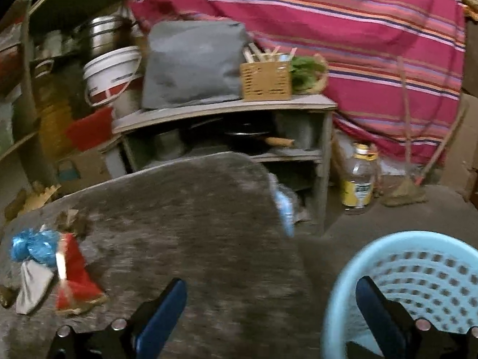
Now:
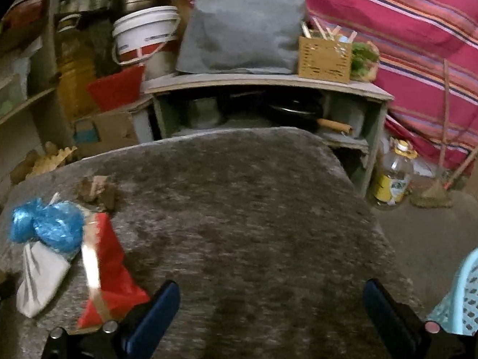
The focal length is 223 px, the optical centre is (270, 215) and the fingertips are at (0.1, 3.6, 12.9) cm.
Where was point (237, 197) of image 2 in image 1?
[164, 217]
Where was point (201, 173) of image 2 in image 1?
[144, 201]
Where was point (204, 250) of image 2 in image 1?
[136, 256]
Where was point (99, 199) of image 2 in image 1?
[73, 226]
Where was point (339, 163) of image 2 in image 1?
[269, 177]
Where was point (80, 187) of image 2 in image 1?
[59, 218]
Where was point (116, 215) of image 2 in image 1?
[86, 238]
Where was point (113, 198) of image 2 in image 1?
[83, 226]
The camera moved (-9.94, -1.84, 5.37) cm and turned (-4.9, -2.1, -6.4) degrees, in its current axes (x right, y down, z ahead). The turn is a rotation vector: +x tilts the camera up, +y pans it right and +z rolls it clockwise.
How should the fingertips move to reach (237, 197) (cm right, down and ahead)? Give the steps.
Match in image 1: (164, 217)
Lens distortion: too large to triangulate
Depth by eye ~ 23.5 cm
Right of the camera = (x - centre x) * depth / focal length = (237 - 270) * 23.5 / 223 = -3.5 cm
Down from the camera = (y - centre y) * depth / focal length = (197 - 215) * 23.5 / 223 = -1.9 cm
Offset = (right, down, depth) - fingertips = (-3.5, -1.9, 23.5) - (0.1, 3.6, 12.9) = (-3.6, -5.5, 10.6) cm
Would the fingertips close on that exact spot? no
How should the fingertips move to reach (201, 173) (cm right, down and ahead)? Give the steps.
Match in image 1: (144, 201)
Lens distortion: too large to triangulate
Depth by eye ~ 26.9 cm
Right of the camera ~ -8.8 cm
Down from the camera ~ -5.3 cm
Offset = (right, down, depth) - fingertips = (-8.8, -5.3, 26.9) - (0.1, 3.6, 12.9) = (-8.9, -8.9, 14.0) cm
Would the fingertips close on that exact spot? no
